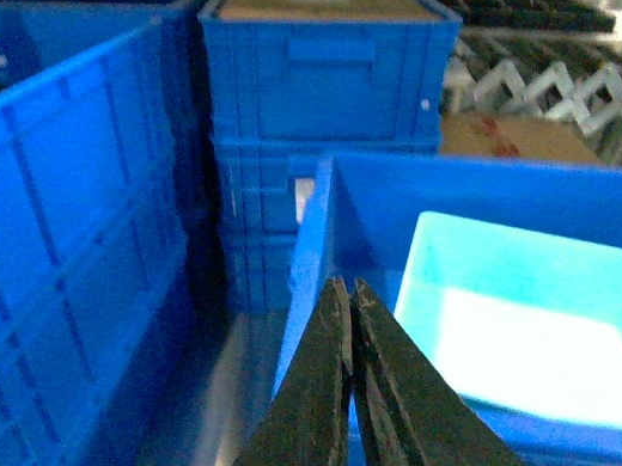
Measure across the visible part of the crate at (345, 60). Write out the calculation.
Real span ≈ 29.8 cm
Opposite edges: (208, 56), (446, 64)
Apparent span = √((446 - 208)² + (64 - 56)²) = 238 px
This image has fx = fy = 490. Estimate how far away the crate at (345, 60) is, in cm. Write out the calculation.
Distance from the camera = focal length · real span / apparent span = 490 · 29.8 / 238 = 61.4 cm
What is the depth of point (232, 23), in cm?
57.2
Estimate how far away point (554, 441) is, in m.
0.28
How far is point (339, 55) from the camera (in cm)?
58.7
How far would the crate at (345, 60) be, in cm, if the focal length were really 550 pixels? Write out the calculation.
Distance from the camera = focal length · real span / apparent span = 550 · 29.8 / 238 = 68.9 cm
